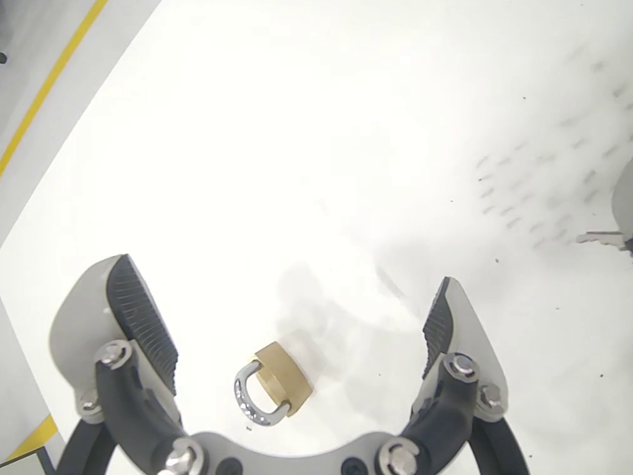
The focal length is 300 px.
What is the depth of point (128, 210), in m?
0.271
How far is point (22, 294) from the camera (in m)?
0.335
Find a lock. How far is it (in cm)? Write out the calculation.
Position in the image: (284, 381)
Edge pixels: (249, 363), (292, 415)
Span in the image = sqrt((292 - 249)**2 + (415 - 363)**2) = 67 px
Actual span ~ 4.2 cm
Distance from the camera = focal length * actual span / span in the image = 300 * 4.2 / 67 = 18.8 cm
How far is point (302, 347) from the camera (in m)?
0.215
